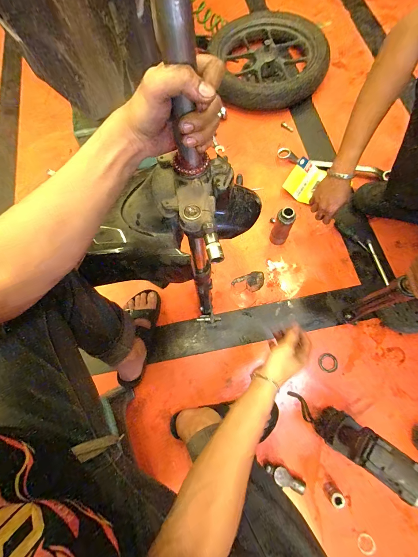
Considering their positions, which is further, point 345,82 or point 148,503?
point 345,82

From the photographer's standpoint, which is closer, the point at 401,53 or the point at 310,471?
the point at 401,53

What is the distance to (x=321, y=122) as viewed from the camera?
3.375 ft

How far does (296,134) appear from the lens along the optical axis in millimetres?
966

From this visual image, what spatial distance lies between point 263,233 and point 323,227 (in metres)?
0.200

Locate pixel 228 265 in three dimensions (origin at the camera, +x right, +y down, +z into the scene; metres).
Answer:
(0.063, -0.042, 0.789)

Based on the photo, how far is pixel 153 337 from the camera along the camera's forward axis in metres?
0.716

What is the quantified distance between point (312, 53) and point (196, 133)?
1131 millimetres

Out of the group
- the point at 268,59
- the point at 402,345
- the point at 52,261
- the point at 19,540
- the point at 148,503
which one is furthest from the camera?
the point at 268,59

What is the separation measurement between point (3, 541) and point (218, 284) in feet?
2.103

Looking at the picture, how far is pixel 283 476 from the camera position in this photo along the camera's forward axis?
59.2cm

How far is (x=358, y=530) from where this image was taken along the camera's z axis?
1.898 ft

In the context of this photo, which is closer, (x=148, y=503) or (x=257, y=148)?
(x=148, y=503)

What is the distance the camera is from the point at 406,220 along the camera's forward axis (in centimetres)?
75.5

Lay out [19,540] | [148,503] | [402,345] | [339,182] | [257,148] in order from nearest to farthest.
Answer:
1. [19,540]
2. [148,503]
3. [339,182]
4. [402,345]
5. [257,148]

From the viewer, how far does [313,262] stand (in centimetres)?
77.3

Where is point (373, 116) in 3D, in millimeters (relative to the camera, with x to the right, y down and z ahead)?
(366, -360, 540)

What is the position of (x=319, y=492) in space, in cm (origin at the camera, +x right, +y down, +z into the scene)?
(27.4, 53.0, 60.2)

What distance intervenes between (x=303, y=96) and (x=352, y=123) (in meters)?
0.544

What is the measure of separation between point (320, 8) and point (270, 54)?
0.590 metres

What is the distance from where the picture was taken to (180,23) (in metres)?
0.197

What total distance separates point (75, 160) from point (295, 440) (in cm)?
76.8

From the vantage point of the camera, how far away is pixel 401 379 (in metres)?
0.660
